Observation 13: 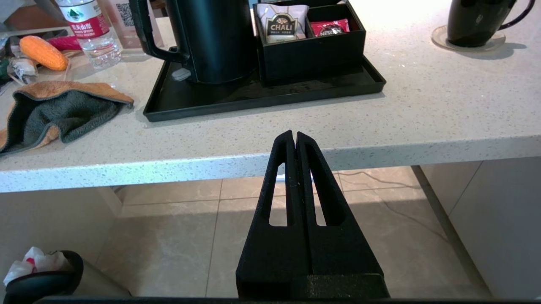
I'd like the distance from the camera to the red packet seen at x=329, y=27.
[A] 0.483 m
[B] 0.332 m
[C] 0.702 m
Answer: [A]
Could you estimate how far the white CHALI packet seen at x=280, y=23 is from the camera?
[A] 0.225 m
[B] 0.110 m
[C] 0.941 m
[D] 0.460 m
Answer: [D]
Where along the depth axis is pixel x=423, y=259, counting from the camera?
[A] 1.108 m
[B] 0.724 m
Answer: [A]
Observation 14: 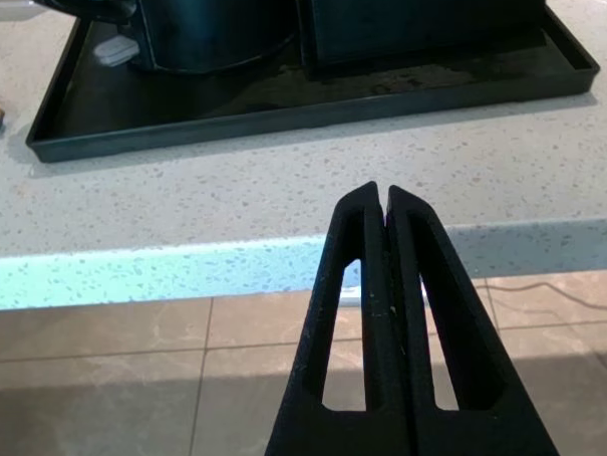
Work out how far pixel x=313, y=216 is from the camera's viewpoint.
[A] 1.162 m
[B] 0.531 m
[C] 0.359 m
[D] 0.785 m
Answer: [C]
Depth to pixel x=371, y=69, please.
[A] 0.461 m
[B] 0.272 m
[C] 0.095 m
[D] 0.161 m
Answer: [A]
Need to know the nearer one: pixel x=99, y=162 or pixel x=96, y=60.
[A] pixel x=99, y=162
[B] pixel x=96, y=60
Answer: [A]
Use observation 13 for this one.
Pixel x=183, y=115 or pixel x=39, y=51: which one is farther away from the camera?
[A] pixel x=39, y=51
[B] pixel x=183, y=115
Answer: [A]
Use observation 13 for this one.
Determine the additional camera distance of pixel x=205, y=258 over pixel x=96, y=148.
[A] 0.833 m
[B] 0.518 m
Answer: [A]
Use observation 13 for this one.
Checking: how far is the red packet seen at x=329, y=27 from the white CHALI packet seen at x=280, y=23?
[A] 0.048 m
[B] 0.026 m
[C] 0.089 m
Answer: [C]
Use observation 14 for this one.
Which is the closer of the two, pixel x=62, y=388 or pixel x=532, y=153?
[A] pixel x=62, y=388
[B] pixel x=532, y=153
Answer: [B]
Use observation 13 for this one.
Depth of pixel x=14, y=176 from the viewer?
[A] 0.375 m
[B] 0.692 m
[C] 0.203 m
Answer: [A]
